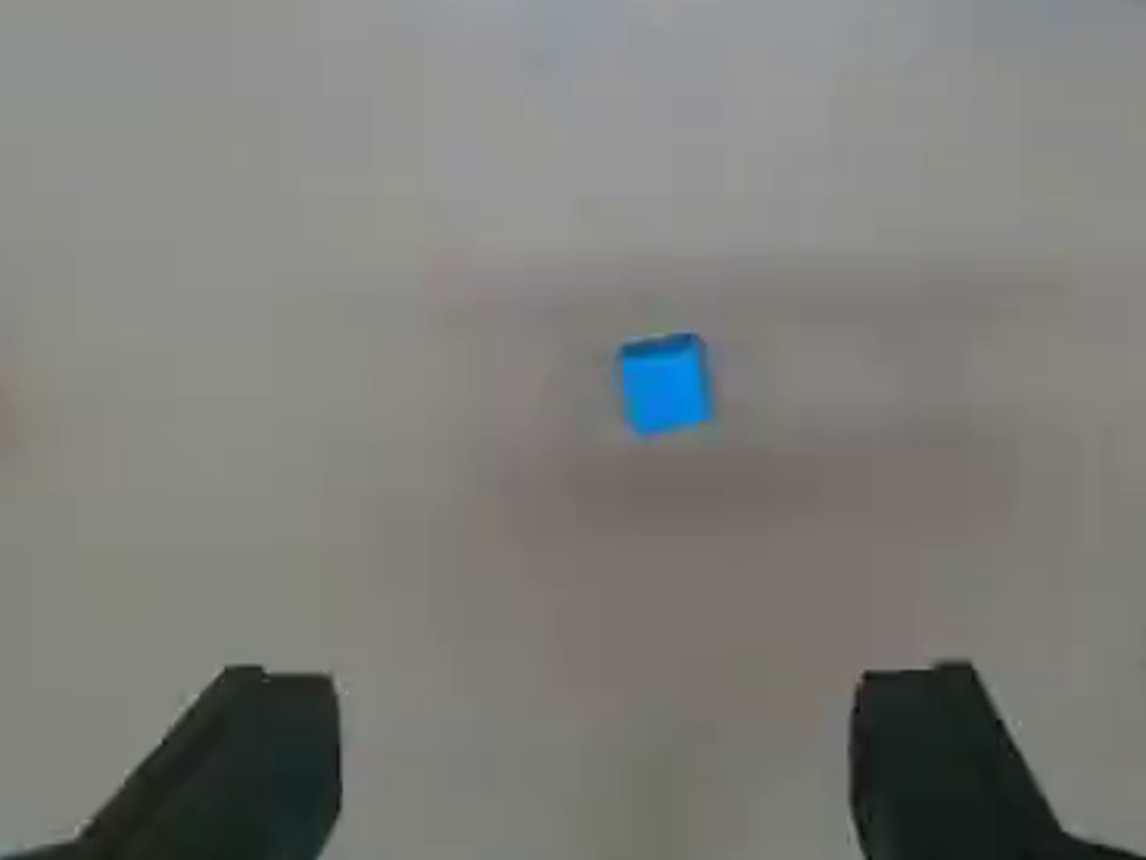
[INFO] width (the small blue cube at <661, 372>): 4 centimetres.
[INFO] camera-to-small blue cube at <661, 372> distance: 55 centimetres.
